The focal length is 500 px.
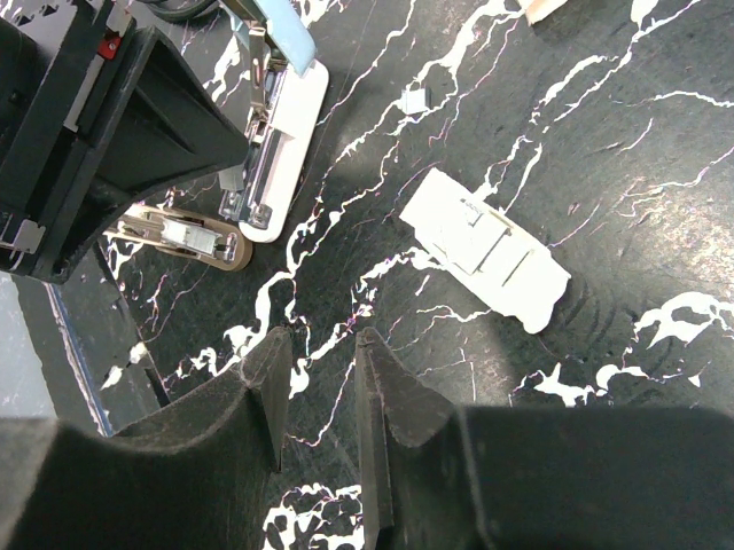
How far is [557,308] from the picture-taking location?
207mm

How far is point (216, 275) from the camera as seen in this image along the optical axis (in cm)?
31.3

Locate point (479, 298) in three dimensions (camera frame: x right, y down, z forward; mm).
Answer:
(50, 11, 224)

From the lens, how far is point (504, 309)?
21.2 cm

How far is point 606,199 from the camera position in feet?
0.657

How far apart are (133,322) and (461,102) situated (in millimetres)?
276

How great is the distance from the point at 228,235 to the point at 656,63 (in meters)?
0.225

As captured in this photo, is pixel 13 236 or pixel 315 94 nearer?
pixel 13 236

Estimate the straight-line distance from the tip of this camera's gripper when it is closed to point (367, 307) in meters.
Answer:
0.106

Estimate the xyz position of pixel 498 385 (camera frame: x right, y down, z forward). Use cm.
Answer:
(5.7, 4.8, 21.8)

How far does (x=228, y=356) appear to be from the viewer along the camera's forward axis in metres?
0.304

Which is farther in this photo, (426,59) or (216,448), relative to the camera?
(426,59)

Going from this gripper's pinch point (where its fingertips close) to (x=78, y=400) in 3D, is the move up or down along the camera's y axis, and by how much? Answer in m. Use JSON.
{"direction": "down", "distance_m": 0.082}

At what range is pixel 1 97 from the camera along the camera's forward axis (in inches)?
5.67

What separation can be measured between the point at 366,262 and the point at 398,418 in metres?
0.181

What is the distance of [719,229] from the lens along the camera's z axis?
181 mm

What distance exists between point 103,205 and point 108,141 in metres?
0.025

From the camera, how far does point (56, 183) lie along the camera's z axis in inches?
6.24

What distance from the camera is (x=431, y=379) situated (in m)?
0.234

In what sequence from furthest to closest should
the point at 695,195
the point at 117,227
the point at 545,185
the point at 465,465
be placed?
the point at 117,227, the point at 545,185, the point at 695,195, the point at 465,465

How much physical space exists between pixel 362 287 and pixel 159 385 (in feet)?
0.589

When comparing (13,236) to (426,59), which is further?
(426,59)

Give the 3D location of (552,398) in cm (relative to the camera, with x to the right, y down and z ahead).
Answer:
(7.6, 5.1, 20.6)

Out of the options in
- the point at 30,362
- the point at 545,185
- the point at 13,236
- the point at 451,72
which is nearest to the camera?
the point at 13,236

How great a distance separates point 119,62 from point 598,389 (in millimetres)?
216

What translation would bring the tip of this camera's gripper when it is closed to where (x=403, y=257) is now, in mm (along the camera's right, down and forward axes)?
(32, -28, 97)

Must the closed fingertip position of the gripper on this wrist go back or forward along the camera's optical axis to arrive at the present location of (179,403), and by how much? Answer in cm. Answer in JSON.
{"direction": "back", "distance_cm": 6.0}
